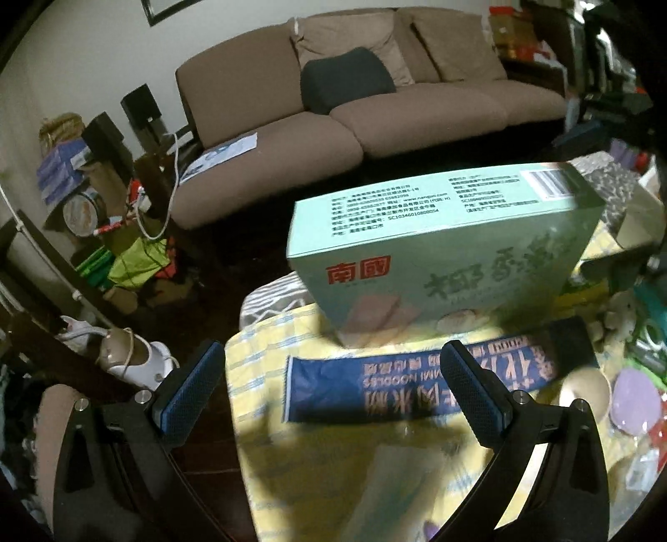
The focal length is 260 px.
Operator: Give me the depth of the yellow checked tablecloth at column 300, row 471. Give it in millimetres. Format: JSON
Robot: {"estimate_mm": 143}
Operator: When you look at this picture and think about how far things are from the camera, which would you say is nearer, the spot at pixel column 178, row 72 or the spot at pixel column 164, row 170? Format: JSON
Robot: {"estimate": "spot at pixel column 164, row 170"}
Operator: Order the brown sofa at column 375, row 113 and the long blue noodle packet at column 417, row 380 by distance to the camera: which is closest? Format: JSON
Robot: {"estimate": "long blue noodle packet"}
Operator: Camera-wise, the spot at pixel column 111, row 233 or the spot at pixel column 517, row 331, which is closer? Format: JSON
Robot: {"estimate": "spot at pixel column 517, row 331"}
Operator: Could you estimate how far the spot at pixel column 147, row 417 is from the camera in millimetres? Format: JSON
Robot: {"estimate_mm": 55}
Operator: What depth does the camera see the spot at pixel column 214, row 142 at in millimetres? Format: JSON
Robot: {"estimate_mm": 1010}
